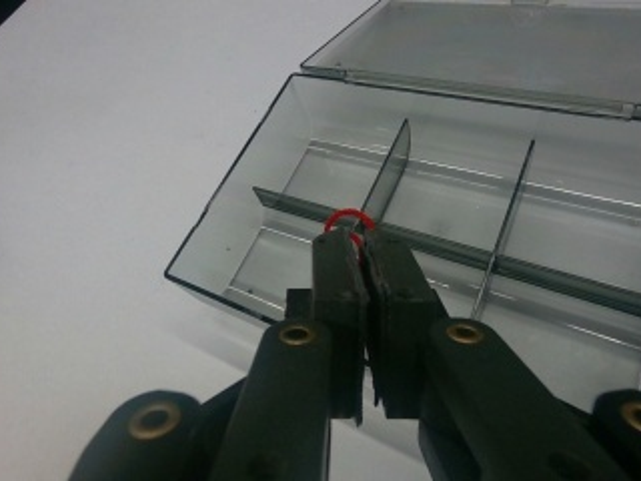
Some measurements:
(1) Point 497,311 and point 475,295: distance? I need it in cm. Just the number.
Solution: 1
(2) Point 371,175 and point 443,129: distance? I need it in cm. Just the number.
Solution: 4
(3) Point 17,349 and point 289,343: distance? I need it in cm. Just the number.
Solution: 25
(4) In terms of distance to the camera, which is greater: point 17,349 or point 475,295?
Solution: point 17,349
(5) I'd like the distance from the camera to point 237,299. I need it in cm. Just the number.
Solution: 22
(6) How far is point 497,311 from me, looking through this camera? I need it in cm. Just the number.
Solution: 18
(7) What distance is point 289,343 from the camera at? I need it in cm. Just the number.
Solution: 7
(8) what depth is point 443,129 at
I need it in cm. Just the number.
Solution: 23
